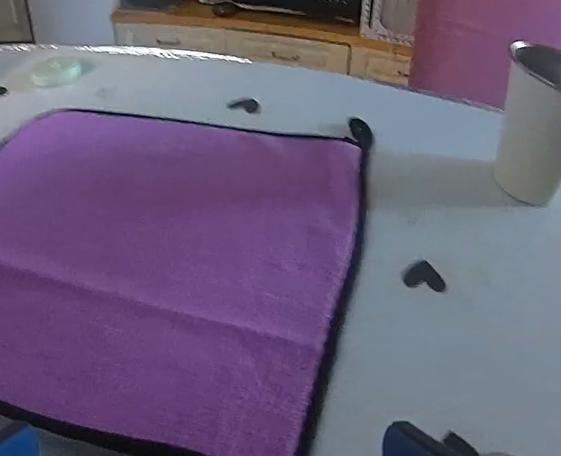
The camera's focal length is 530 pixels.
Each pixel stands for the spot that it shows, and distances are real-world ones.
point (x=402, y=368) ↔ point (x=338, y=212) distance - 11.7 centimetres
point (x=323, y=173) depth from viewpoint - 37.2 centimetres
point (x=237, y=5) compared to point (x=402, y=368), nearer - Point (x=402, y=368)
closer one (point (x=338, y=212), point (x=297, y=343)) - Point (x=297, y=343)
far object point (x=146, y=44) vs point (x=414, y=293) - Point (x=146, y=44)
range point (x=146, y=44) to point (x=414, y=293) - 205.8 centimetres
